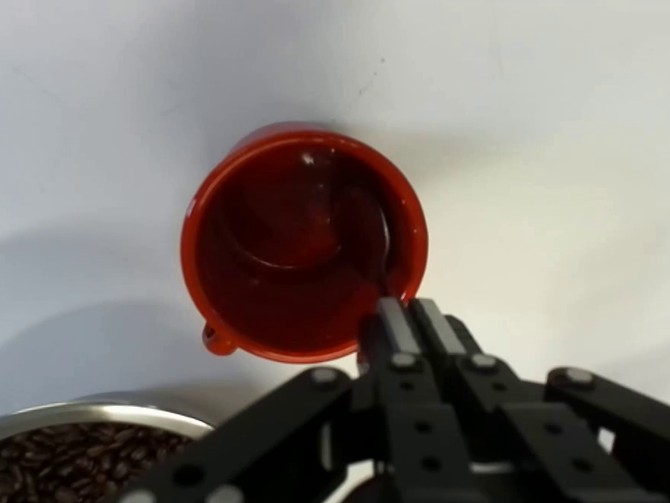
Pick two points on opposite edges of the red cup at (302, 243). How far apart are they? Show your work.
Real size ~ 9.3 cm
Edges: (183, 230), (426, 257)
Size in pixels = sqrt((426 - 183)**2 + (257 - 230)**2) = 244 px
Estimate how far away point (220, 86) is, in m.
0.264
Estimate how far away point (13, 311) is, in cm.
29.7
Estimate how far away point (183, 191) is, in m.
0.281
